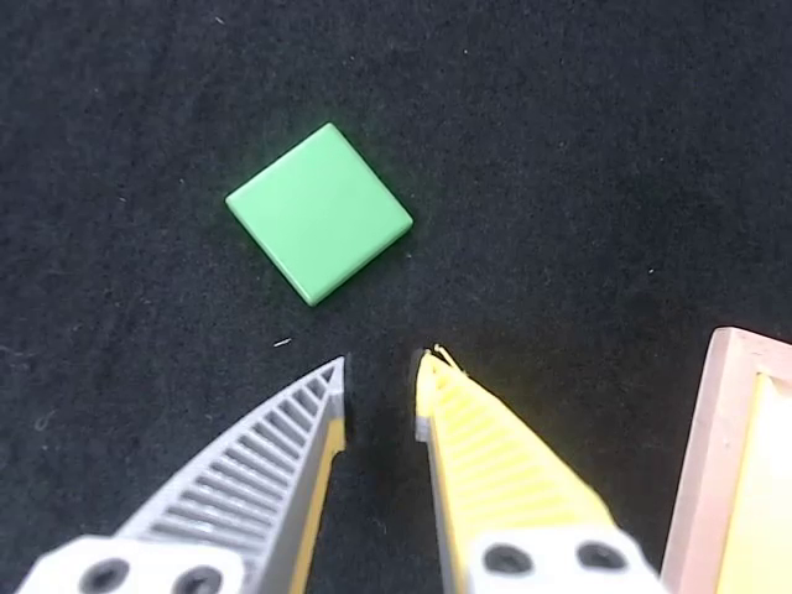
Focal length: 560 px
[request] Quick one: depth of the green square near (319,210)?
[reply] Estimated at 14.0 cm.
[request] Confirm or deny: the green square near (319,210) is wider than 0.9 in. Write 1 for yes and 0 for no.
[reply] 1
